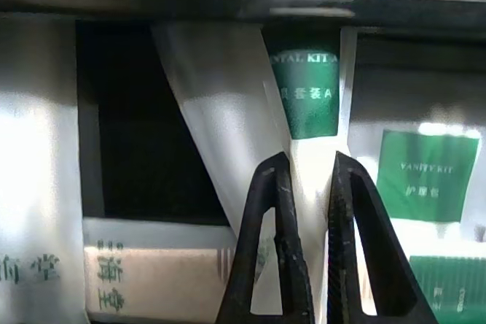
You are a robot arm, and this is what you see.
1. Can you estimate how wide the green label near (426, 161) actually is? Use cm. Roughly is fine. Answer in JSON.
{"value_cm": 3}
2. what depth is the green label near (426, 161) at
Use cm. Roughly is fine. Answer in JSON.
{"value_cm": 15}
